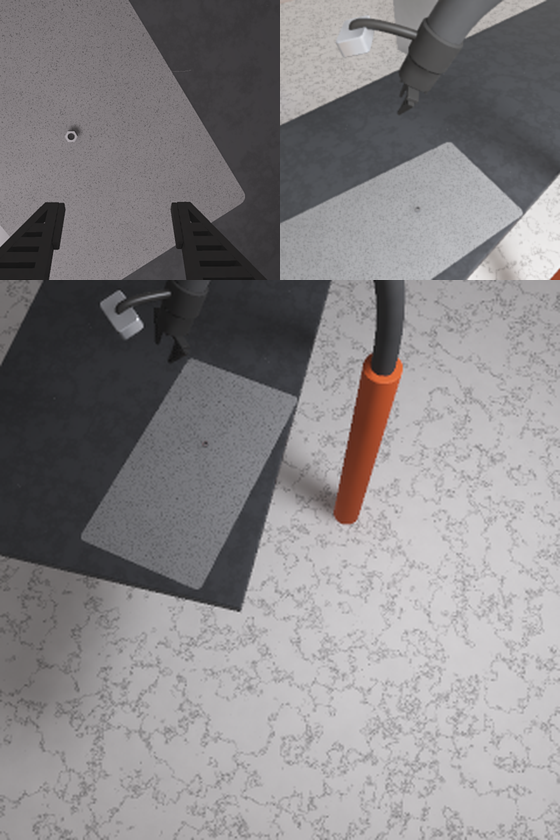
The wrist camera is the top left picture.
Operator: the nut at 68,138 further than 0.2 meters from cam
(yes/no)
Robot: Yes.
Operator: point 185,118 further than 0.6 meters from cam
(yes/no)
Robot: No.
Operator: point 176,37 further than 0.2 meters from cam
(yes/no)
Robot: Yes.
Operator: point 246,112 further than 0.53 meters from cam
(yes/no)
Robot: No.
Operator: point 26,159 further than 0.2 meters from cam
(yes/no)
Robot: Yes.
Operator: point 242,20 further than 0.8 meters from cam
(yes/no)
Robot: No.
